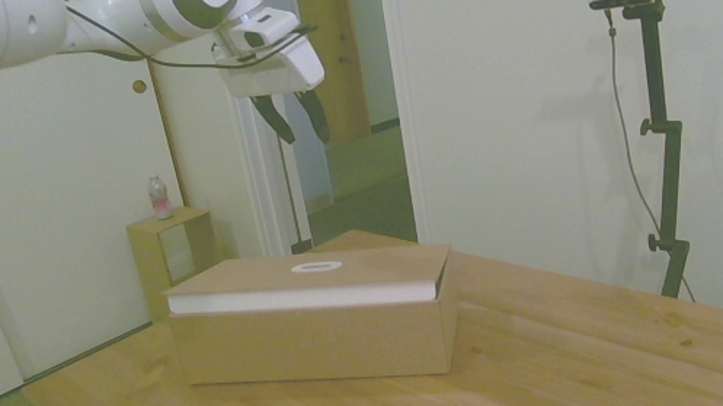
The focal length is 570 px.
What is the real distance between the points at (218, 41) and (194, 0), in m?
0.12
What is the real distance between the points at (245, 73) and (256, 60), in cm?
4.5
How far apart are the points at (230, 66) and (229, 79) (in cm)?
2.8
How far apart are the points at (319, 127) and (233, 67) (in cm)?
16.1
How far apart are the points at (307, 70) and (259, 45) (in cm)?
7.1
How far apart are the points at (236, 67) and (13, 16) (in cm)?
39.8
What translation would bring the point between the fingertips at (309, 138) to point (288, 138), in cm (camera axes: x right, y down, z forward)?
-3.7, -0.1, 1.7
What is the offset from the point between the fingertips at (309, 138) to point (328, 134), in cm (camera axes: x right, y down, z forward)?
3.7, -0.5, -3.1
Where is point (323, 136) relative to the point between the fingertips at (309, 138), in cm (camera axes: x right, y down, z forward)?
3.1, -0.3, -3.9
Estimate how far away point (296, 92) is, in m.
0.84
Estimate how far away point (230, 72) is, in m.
0.89
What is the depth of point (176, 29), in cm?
70.1
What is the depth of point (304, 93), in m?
0.83
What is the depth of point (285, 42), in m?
0.78
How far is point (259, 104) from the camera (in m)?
0.91
